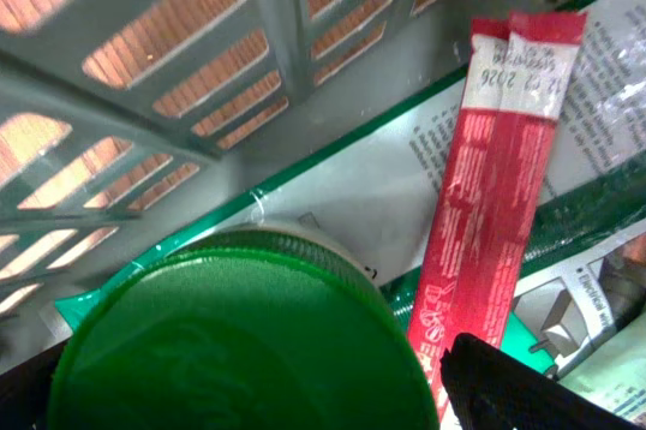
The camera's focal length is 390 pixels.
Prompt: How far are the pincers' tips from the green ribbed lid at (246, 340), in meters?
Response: 0.04

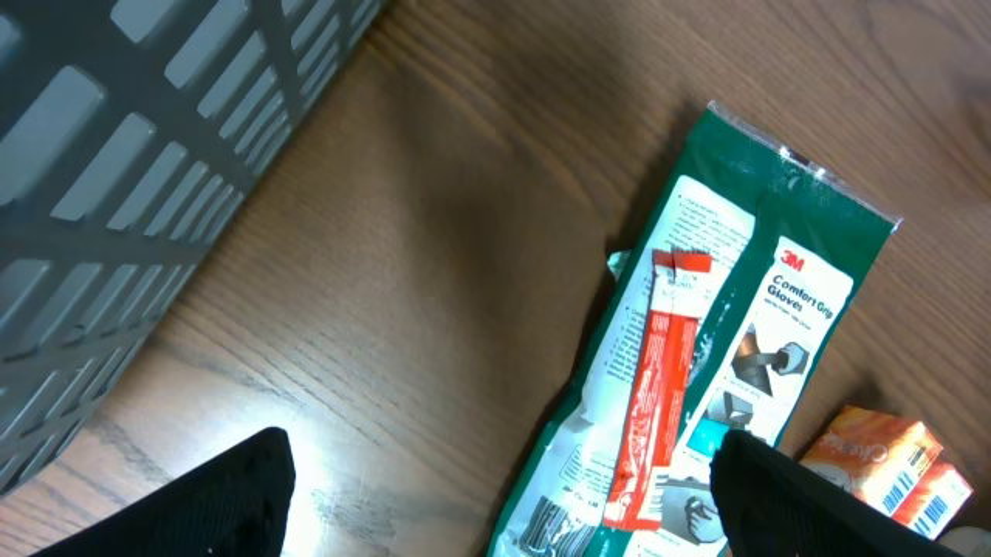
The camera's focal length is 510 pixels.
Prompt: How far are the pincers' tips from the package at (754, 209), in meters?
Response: 0.24

